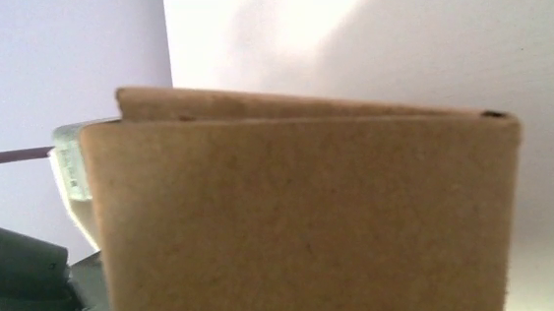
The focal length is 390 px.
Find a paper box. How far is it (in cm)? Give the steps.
Pixel: (303, 265)
Opposite edges: (102, 253), (507, 269)
Size in pixels = sqrt((507 - 102)^2 + (269 - 253)^2) = 405 px
Physical size: about 5.6 cm
Depth = focal length * physical size / size in pixels = 390 * 5.6 / 405 = 5.4 cm
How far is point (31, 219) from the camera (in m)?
0.610
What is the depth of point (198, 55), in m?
0.469
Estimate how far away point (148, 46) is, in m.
0.644
